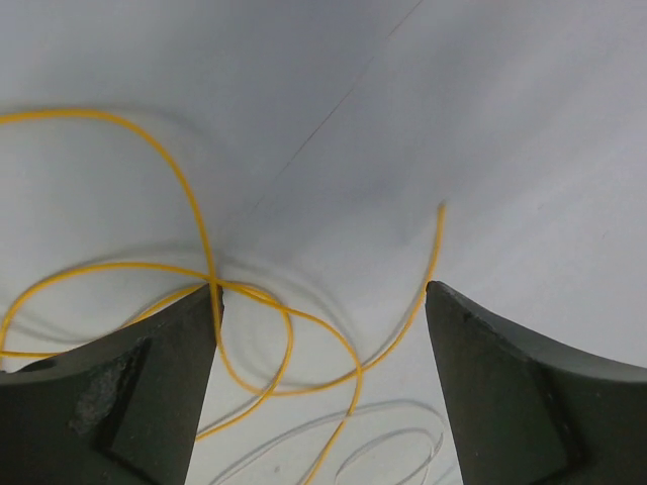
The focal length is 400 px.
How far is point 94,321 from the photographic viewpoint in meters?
0.14

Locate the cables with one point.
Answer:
(194, 207)

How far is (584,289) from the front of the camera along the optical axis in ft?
0.74

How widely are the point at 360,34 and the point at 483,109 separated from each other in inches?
2.23

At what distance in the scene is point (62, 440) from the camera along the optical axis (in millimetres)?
62

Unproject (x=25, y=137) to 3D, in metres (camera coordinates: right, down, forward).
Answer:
(-0.085, -0.030, 0.110)

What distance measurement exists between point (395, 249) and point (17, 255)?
136 mm

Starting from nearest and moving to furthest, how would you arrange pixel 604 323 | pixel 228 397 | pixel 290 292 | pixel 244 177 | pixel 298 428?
pixel 244 177 → pixel 290 292 → pixel 228 397 → pixel 298 428 → pixel 604 323

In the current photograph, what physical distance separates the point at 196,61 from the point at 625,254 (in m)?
0.24

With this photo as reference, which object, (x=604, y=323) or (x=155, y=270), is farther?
(x=604, y=323)

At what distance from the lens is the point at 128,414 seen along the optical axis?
81 millimetres

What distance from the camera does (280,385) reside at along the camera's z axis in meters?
0.19

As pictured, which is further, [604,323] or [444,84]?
[604,323]

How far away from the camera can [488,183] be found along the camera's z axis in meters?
0.17

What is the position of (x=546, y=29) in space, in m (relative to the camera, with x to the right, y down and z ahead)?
(0.078, -0.077, 0.139)

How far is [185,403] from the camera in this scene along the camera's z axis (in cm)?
11.2

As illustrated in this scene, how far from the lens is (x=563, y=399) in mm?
64

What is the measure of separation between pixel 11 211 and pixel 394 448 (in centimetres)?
23.7
